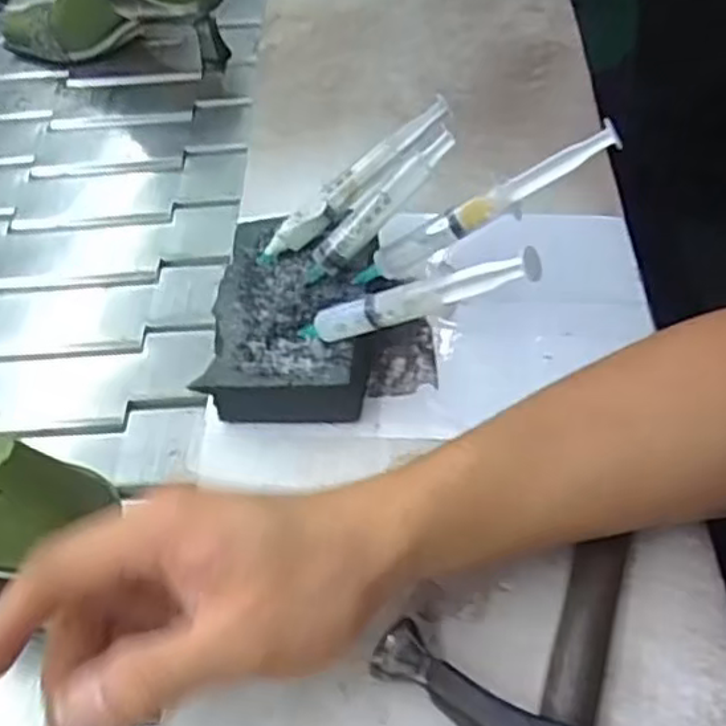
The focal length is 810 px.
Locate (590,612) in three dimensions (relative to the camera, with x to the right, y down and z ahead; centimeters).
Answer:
(9.9, 10.8, 34.0)

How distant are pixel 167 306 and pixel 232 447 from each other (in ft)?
0.606

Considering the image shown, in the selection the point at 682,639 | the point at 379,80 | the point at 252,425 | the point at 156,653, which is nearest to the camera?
the point at 156,653

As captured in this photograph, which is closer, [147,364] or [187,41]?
[147,364]

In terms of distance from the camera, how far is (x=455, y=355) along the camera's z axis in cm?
44.9

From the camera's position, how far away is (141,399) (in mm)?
536

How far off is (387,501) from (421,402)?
13.0 centimetres

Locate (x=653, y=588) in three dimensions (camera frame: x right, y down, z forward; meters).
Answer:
(0.133, 0.103, 0.357)

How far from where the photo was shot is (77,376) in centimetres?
55.6

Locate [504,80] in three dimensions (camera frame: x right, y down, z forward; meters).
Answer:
(0.108, -0.212, 0.617)

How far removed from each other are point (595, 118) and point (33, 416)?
43.3 centimetres

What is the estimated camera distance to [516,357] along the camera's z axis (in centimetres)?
45.1

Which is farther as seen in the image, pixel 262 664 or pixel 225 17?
pixel 225 17

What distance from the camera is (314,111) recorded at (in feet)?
2.034

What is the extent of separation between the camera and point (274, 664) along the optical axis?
0.282 metres

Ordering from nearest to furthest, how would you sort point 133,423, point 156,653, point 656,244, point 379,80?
point 156,653
point 133,423
point 379,80
point 656,244

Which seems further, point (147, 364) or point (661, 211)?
point (661, 211)

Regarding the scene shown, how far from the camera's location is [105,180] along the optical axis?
688mm

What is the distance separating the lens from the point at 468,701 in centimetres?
31.8

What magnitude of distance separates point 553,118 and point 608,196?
0.349 feet

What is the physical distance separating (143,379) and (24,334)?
0.322ft

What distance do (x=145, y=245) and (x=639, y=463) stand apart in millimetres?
425

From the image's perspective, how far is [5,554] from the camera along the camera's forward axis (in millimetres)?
390
